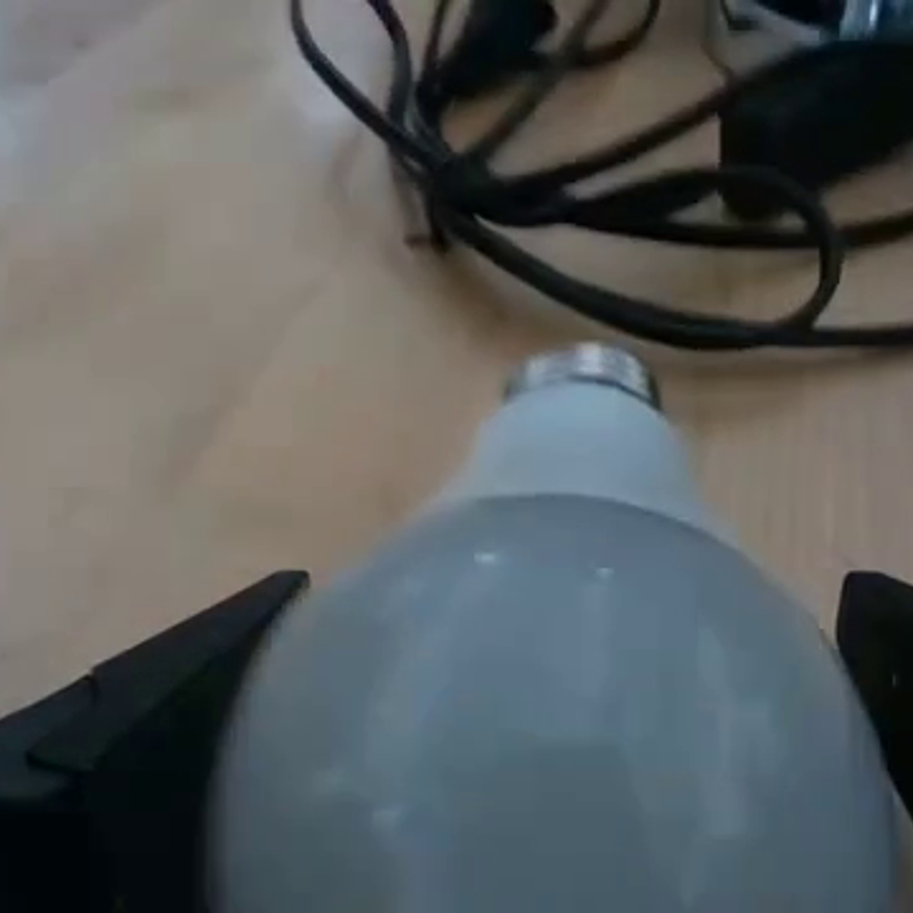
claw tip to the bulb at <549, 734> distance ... 44 millimeters
